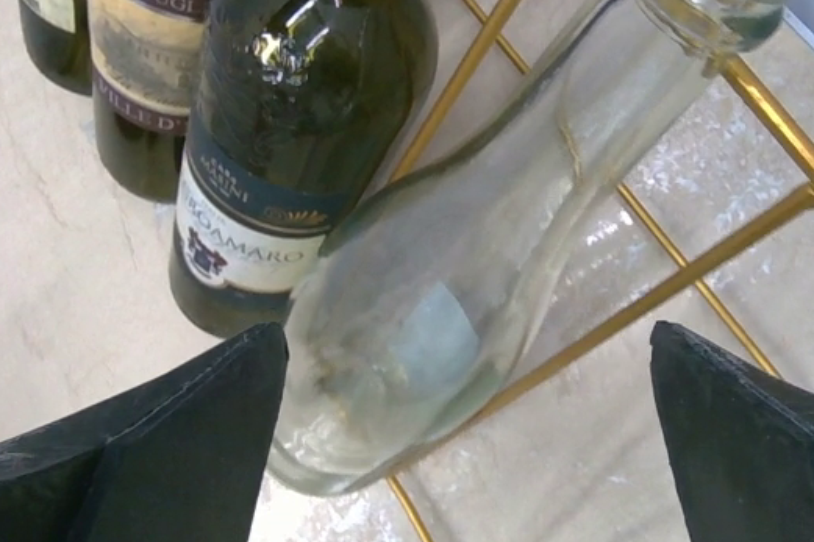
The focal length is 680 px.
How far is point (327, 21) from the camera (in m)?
0.195
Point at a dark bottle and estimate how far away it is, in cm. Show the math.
Position in the image: (317, 55)
Opposite edges: (199, 81), (410, 118)
Span in the image = sqrt((410 - 199)^2 + (118 - 81)^2) = 214 px
True span: about 6.8 cm
Distance from the camera = focal length * true span / span in the image = 680 * 6.8 / 214 = 21.6 cm
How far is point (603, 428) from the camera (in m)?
0.341
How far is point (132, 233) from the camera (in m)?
0.406
